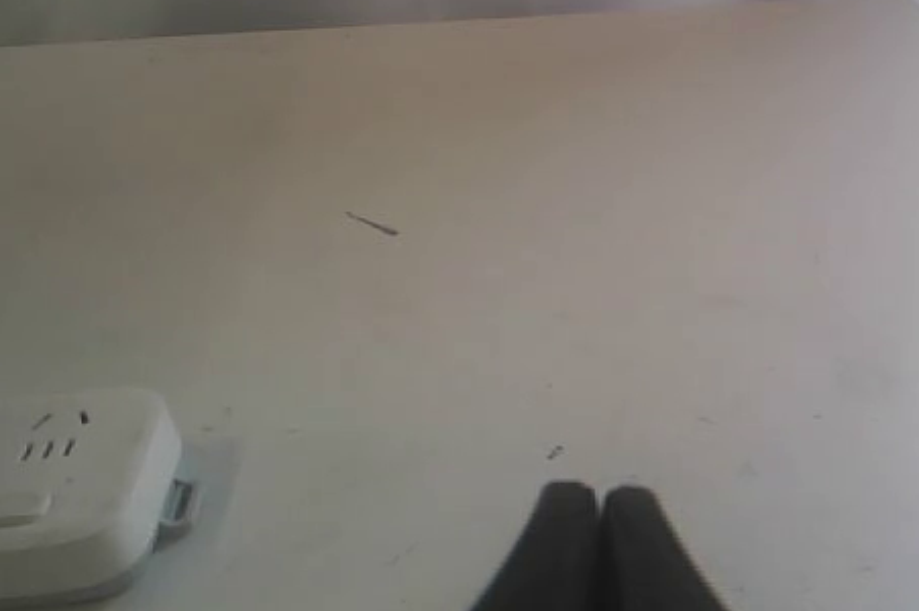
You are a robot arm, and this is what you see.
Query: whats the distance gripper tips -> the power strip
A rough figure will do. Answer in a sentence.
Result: The power strip lies roughly 246 mm from the fingertips.
